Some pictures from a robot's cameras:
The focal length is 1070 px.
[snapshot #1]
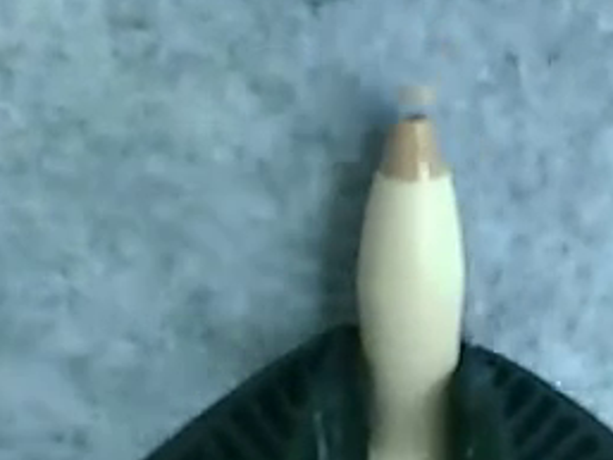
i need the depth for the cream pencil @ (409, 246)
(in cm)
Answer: 10.8
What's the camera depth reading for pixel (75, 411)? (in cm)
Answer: 13.0
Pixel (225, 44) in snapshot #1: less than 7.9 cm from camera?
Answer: No
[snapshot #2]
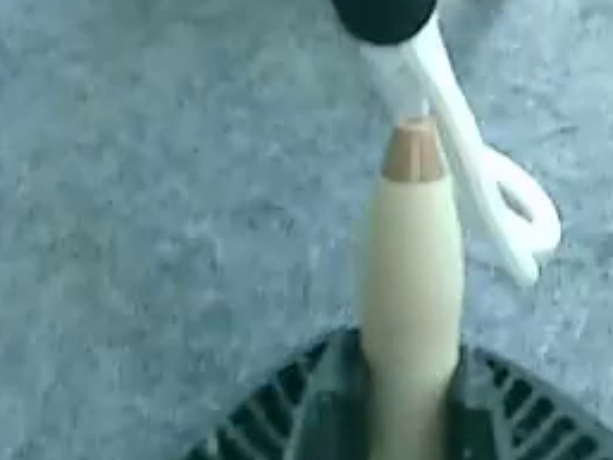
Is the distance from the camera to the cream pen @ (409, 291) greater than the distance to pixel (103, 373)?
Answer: No
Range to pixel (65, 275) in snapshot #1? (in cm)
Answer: 12.2
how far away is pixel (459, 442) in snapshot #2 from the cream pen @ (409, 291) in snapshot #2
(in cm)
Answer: 1.8
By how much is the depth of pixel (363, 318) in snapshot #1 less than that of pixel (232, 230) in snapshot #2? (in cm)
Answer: 16.9
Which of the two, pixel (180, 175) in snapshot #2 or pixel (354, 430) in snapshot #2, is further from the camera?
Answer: pixel (180, 175) in snapshot #2
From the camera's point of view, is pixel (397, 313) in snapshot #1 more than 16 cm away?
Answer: No
